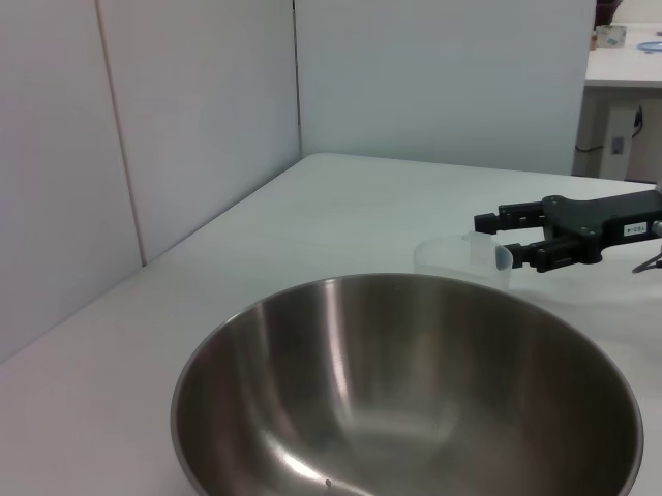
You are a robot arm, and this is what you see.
measured distance the point at <143, 128> to the point at <69, 403> (millimeters):
273
closer to camera (the point at <259, 420> vs the point at <545, 38>):
point at <259, 420>
the point at <69, 403> distance to camera (millimeters):
447
camera distance difference the point at <143, 128> vs the point at <566, 211> (millimeters):
83
larger camera distance the point at <590, 404> or the point at <301, 211>:
point at <301, 211>
